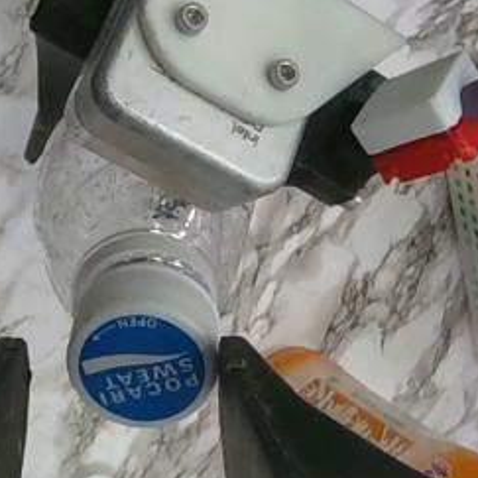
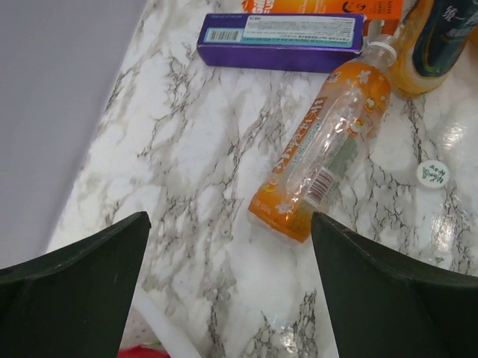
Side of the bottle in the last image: right.
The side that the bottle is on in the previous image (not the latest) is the left.
